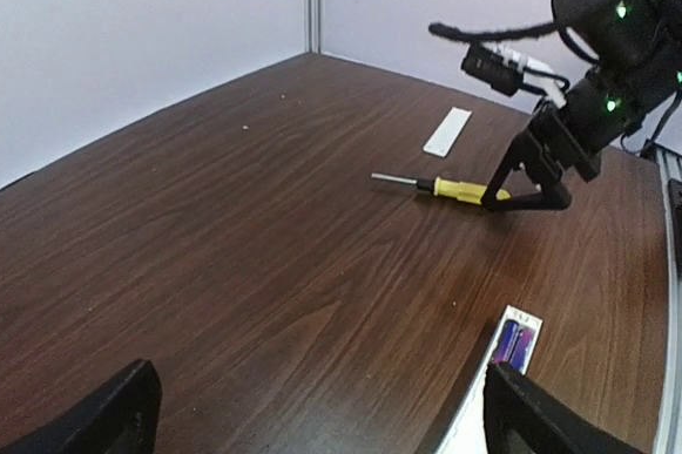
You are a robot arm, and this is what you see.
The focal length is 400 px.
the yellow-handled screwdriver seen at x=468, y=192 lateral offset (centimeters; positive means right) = 15
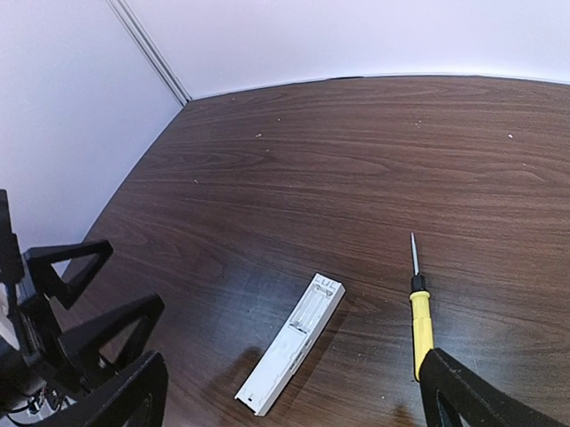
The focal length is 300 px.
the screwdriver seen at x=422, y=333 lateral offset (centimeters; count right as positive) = 11
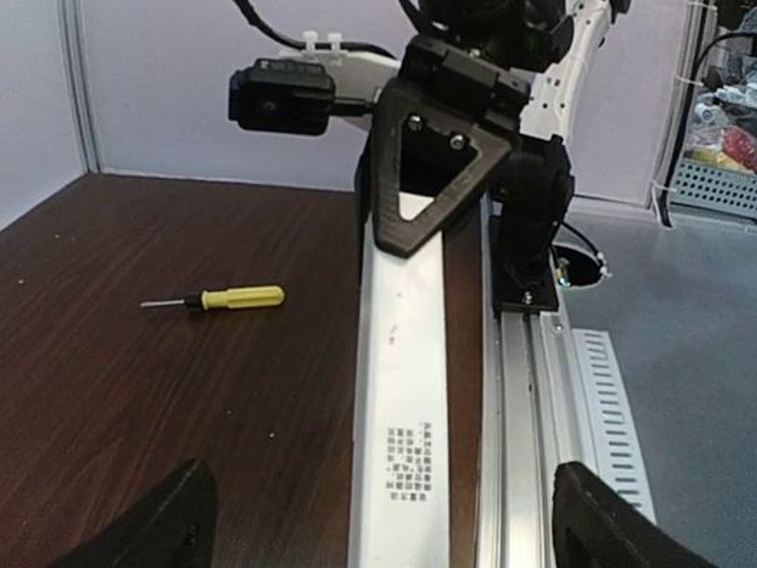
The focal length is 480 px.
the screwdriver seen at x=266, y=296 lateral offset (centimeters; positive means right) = -11
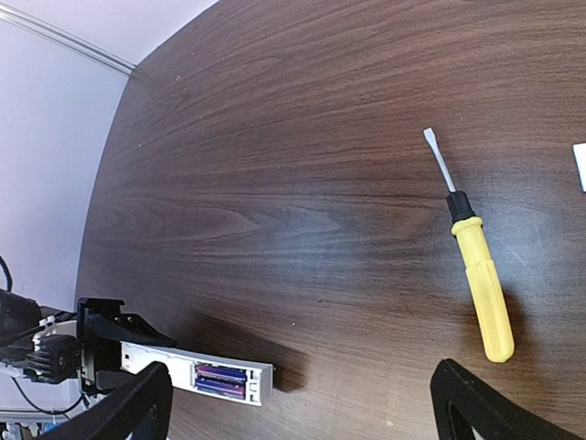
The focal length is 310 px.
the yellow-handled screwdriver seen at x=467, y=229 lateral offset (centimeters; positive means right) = 9
